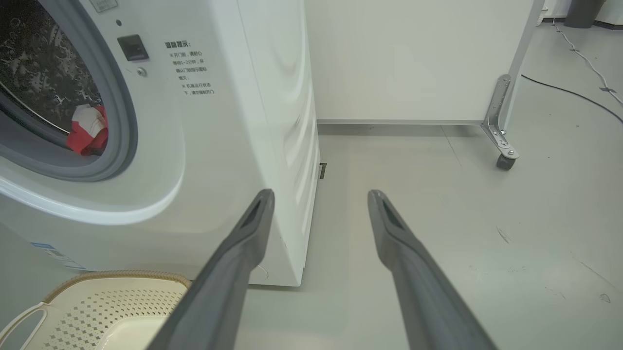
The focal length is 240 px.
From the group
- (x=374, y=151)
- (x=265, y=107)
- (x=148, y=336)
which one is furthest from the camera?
(x=374, y=151)

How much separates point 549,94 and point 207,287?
5.061 feet

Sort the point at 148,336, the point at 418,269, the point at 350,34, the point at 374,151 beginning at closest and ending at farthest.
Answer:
the point at 418,269
the point at 148,336
the point at 350,34
the point at 374,151

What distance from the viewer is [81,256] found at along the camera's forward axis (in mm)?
477

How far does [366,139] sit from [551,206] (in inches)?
21.66

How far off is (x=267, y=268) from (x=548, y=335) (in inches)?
19.45

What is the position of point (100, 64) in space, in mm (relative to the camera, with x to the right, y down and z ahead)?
(-201, -105, 218)

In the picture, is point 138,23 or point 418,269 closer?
point 418,269

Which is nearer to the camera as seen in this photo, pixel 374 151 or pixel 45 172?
pixel 45 172

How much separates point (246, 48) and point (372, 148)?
0.68 metres

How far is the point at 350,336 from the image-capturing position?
1.351 ft

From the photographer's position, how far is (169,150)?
0.28 meters

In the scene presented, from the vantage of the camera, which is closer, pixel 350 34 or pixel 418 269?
pixel 418 269

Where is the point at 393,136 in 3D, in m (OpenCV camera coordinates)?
(0.308, -0.138, 0.886)

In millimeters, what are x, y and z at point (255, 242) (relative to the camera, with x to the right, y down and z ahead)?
(-19, 23, 79)

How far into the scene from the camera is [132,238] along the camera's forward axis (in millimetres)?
397

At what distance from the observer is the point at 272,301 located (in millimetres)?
470

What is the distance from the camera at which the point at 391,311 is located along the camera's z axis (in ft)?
1.43

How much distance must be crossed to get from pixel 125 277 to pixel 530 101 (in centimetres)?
149.1

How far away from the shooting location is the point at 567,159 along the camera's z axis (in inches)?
27.64

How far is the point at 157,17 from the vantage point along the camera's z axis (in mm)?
175

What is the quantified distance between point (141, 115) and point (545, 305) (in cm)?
70.7

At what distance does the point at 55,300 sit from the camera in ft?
1.22
